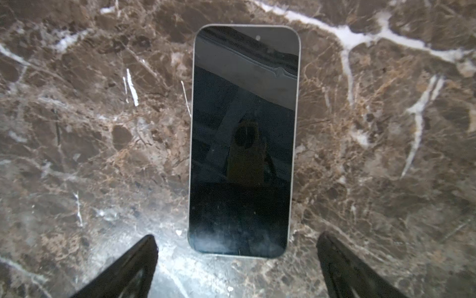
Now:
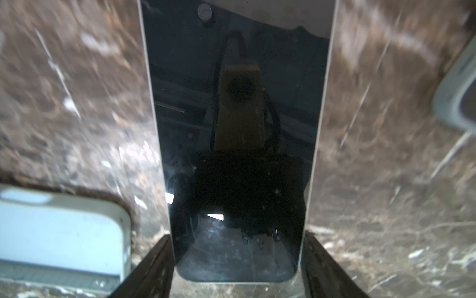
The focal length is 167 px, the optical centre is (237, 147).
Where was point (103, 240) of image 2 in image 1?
out of view
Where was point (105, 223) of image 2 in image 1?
out of view
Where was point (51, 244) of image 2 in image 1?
out of view
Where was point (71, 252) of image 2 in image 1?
out of view
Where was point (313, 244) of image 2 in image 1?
on the gripper
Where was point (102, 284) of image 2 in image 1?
out of view
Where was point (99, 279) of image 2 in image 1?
out of view
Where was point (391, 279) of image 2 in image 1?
out of view
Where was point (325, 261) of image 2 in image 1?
on the gripper
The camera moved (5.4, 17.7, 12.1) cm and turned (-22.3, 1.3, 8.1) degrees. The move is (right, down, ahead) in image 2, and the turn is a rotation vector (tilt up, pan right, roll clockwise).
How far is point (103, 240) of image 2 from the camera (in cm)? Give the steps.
Same point in image 1: out of view, so can't triangulate
Depth by eye ≈ 11.2 cm
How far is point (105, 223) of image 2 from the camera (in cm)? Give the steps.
Same point in image 1: out of view, so can't triangulate
Depth by eye ≈ 10.7 cm
